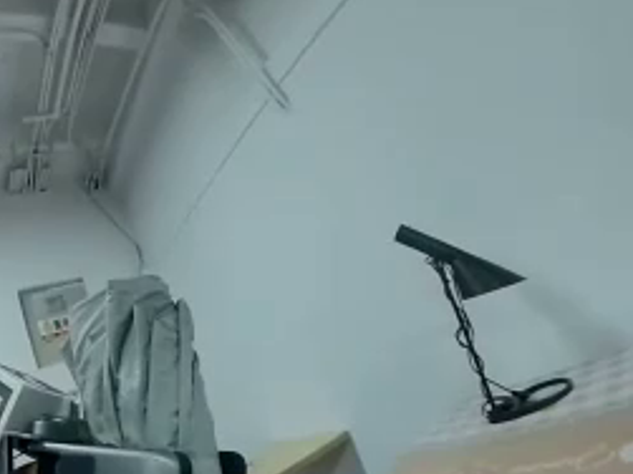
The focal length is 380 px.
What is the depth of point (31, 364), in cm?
217.6
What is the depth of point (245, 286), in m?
1.929
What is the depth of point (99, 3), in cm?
165.2
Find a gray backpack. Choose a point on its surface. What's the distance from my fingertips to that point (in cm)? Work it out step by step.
Where the fingertips would meet: pixel (250, 473), depth ≈ 10.7 cm
Gray backpack: pixel (137, 374), depth ≈ 22.3 cm
Ahead = object depth - fingertip depth = 22.3 - 10.7 = 11.6 cm
Right of the fingertips ≈ -7.7 cm
Down from the fingertips ≈ -0.4 cm
Total distance = √(ahead² + right² + down²) = √(11.6² + (-7.7)² + (-0.4)²) = 13.9 cm
